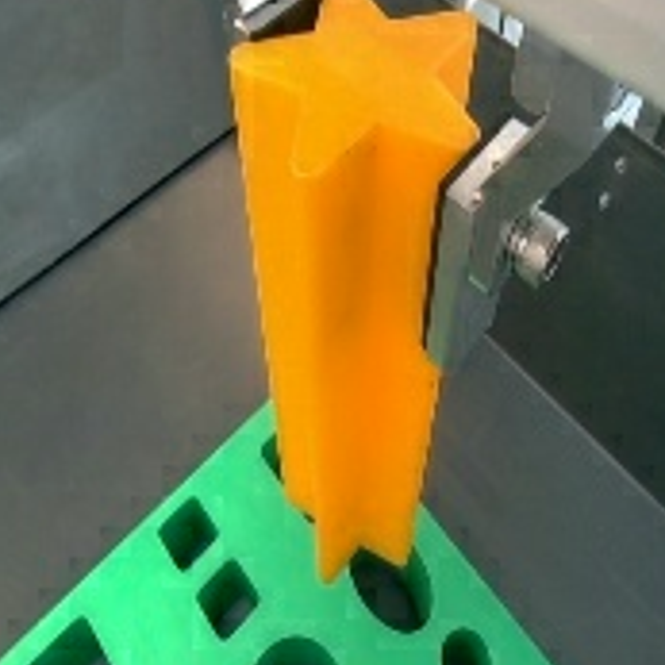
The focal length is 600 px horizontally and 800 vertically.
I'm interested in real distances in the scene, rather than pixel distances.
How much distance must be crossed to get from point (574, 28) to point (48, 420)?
1.440 ft

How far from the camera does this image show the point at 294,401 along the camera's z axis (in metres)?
0.180

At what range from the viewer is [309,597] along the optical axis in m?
0.326

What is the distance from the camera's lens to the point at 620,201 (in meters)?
0.344

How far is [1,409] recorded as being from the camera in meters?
0.440

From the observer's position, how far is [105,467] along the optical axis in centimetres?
41.8

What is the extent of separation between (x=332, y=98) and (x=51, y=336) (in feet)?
1.360

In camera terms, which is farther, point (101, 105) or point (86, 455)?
point (101, 105)

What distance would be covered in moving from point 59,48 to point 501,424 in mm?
405

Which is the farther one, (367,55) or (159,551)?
(159,551)

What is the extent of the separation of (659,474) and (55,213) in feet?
1.583

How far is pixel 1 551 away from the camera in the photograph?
0.389 meters

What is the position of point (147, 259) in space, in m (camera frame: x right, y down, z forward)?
(-0.155, -0.046, 0.507)

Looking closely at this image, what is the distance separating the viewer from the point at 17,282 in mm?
487

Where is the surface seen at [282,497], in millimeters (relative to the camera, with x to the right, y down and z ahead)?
(-30, 74, 353)

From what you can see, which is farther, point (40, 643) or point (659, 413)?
point (659, 413)

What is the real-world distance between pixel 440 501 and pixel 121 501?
21.8 cm

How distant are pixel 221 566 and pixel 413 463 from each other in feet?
0.626

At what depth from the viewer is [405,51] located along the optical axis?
12.8cm

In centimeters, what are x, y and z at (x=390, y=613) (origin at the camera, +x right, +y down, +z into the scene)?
(3.6, 13.2, 36.9)

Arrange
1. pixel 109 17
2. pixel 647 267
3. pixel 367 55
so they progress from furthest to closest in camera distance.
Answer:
pixel 109 17, pixel 647 267, pixel 367 55

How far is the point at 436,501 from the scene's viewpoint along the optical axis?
0.405m

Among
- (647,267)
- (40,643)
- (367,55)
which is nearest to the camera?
(367,55)
